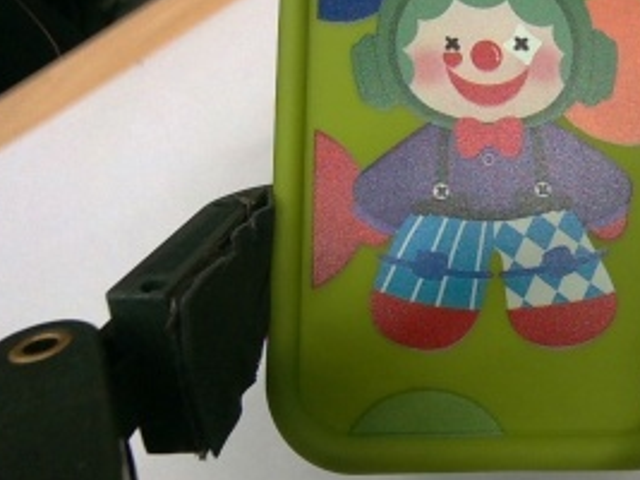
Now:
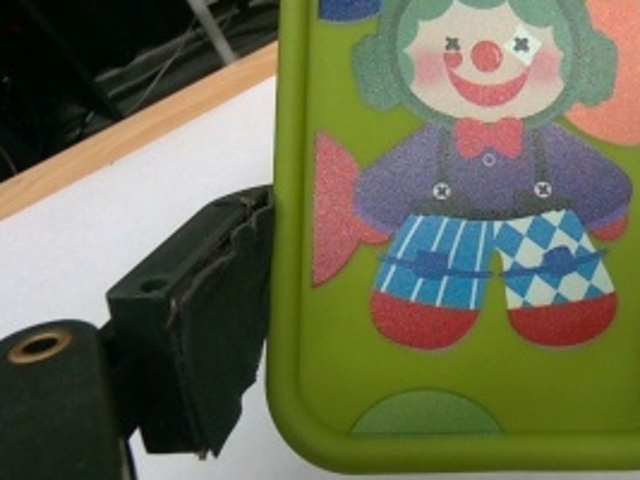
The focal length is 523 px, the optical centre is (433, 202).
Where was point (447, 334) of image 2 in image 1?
moved
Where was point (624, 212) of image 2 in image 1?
moved
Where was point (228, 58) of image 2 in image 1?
out of view
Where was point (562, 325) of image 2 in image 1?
moved
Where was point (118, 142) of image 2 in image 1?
[146, 33]
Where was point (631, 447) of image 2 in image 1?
moved
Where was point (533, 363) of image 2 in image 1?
moved
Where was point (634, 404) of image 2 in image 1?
moved
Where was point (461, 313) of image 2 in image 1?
moved
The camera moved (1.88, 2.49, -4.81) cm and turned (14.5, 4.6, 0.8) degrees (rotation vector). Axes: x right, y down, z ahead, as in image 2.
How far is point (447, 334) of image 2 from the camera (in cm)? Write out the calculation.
Match in image 1: it moved, so can't triangulate
Depth by eye ≈ 8.2 cm
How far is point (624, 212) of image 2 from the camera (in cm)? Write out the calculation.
Match in image 1: it moved, so can't triangulate
Depth by eye ≈ 8.5 cm
